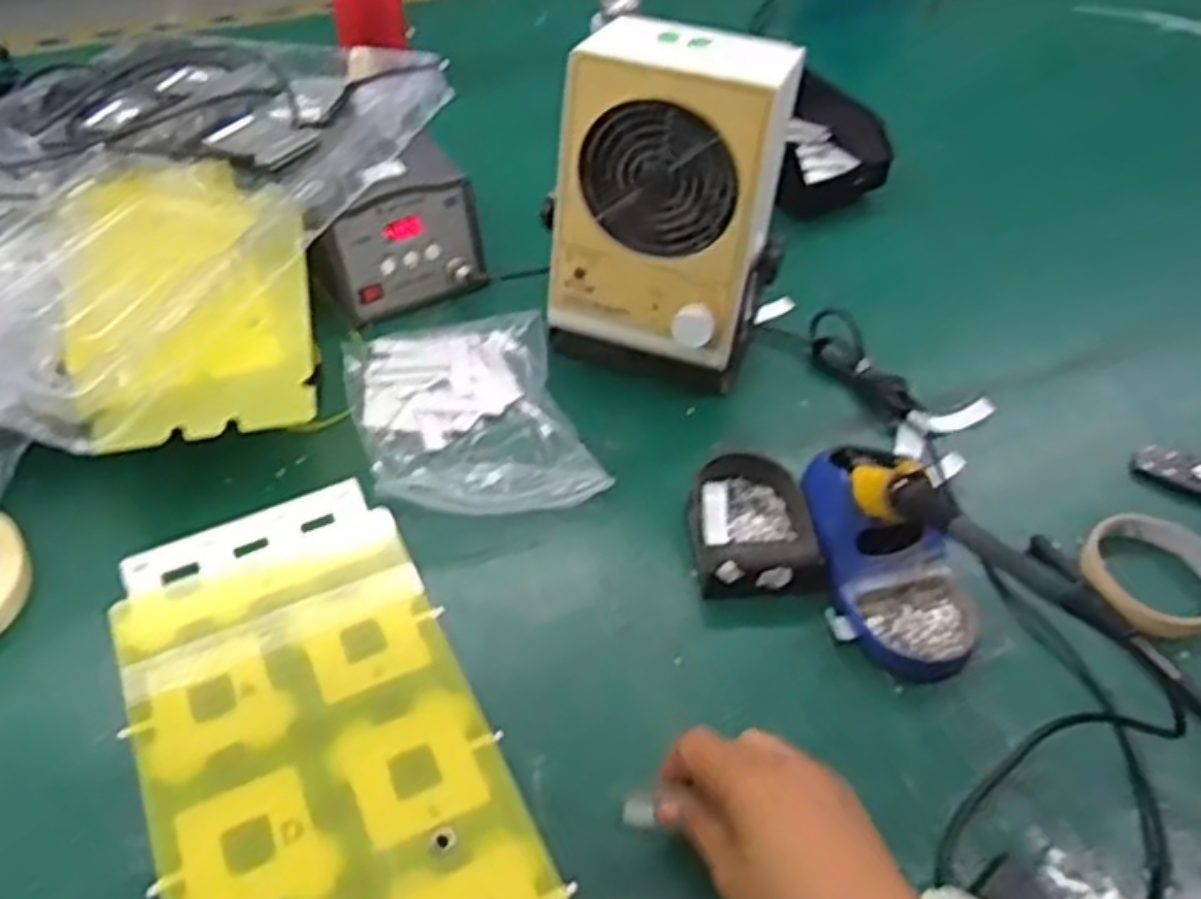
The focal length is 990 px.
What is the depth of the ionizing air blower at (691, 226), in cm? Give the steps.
Edge pixels: (682, 23), (634, 367)
Actual size ≈ 25.7 cm
Size in the image = sqrt((682 - 634)^2 + (367 - 23)^2) = 347 px
Depth = focal length * actual size / size in the image = 990 * 25.7 / 347 = 73.3 cm
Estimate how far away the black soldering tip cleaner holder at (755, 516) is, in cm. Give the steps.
Edge pixels: (746, 451), (746, 597)
Actual size ≈ 9.7 cm
Size in the image = 597 - 451 = 146 px
Depth = focal length * actual size / size in the image = 990 * 9.7 / 146 = 65.8 cm
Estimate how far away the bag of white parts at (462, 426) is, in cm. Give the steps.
Edge pixels: (375, 492), (592, 453)
Actual size ≈ 16.5 cm
Size in the image = sqrt((592 - 375)^2 + (492 - 453)^2) = 220 px
Depth = focal length * actual size / size in the image = 990 * 16.5 / 220 = 74.2 cm
